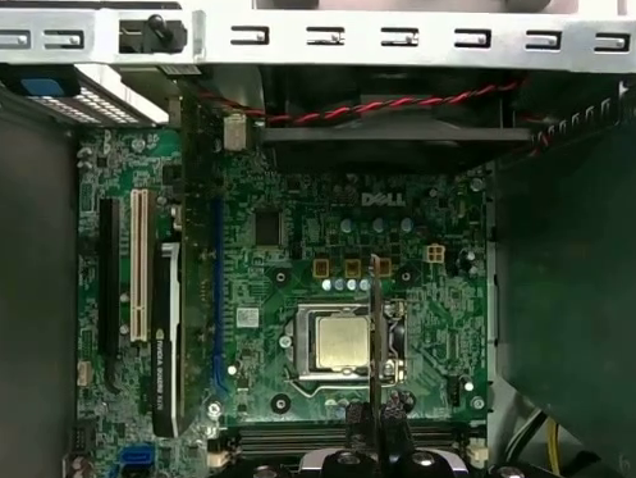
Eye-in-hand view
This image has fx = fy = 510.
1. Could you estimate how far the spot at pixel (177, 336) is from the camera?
Around 235 mm.
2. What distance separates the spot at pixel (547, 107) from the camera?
Around 227 mm.
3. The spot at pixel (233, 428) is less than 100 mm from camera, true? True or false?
False.
